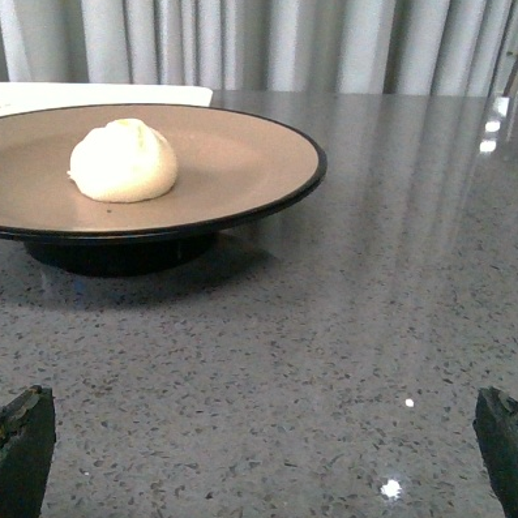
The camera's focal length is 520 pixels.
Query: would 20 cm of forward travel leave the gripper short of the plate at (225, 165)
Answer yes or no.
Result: yes
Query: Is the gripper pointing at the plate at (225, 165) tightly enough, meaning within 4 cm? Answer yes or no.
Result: yes
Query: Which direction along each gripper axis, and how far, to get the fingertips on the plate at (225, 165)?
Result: left 0.1 cm; down 2.7 cm; forward 24.3 cm
